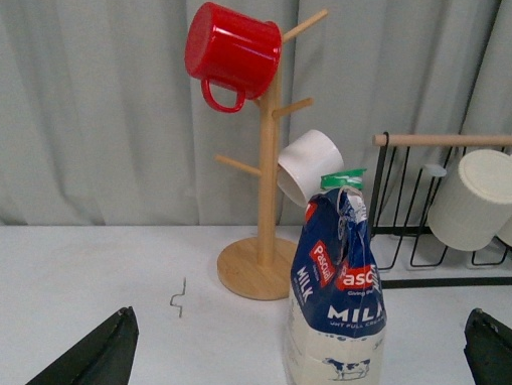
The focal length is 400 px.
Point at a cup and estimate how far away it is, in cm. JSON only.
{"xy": [233, 49], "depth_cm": 35.1}
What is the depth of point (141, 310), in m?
0.471
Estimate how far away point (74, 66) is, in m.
0.460
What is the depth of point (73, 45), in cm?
44.7
